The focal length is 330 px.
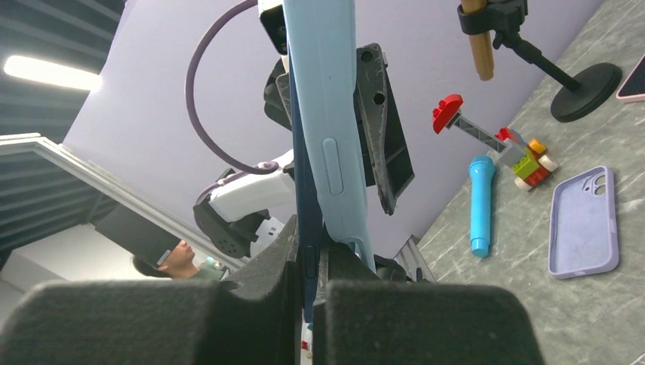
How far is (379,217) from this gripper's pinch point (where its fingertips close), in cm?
70.3

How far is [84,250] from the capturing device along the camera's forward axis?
3.130 metres

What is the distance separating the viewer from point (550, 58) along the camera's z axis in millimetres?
745

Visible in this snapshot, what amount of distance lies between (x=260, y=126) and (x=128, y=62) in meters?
0.344

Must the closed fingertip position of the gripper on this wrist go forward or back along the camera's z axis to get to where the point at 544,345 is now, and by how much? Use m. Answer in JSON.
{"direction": "forward", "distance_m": 0.216}

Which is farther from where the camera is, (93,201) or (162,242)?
(93,201)

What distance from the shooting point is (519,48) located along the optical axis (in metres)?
0.533

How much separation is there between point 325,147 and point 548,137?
0.627m

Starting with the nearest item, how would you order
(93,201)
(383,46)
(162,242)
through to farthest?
(383,46), (162,242), (93,201)

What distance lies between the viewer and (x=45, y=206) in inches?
114.49

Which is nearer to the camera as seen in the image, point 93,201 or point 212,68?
point 212,68

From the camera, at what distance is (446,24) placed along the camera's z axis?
0.735m

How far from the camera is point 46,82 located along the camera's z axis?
216.5 centimetres

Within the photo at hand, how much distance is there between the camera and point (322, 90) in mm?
81

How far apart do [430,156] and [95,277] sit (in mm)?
3355

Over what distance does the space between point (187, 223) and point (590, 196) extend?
32.15 inches

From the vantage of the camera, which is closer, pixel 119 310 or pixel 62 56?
pixel 119 310

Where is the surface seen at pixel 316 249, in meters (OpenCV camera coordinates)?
(-0.004, 0.022, 0.105)

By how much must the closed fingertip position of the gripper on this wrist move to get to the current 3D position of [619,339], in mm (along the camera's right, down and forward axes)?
(277, 129, 156)

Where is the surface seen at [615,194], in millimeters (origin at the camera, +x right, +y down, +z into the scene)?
(348, 16, 395)

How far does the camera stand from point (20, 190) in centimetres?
261.1

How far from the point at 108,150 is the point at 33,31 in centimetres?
193.3

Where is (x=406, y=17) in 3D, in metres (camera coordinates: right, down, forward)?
(0.175, -0.365, 0.735)

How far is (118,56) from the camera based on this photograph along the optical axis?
2.514ft

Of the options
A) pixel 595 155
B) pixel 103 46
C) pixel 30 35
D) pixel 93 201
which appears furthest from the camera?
pixel 93 201

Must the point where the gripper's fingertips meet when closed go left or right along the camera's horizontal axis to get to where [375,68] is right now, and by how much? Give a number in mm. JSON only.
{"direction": "right", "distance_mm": 39}

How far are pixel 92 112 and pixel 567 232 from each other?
98.6cm
